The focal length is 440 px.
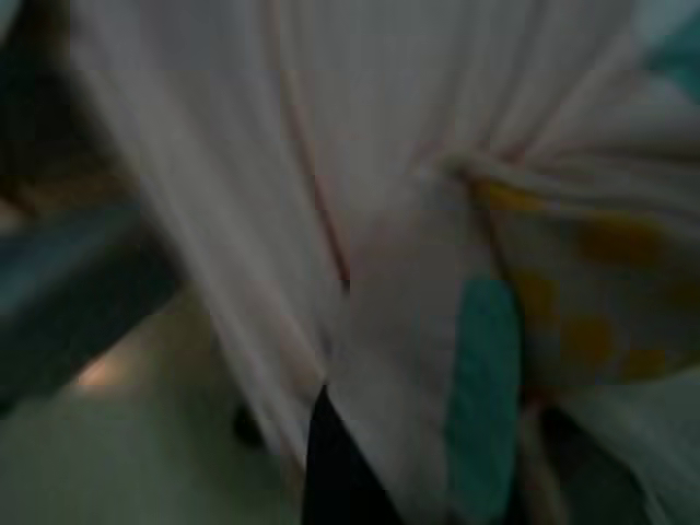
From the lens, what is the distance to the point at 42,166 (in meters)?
0.858

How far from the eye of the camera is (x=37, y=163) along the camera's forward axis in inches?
33.80

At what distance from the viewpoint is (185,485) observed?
0.867m
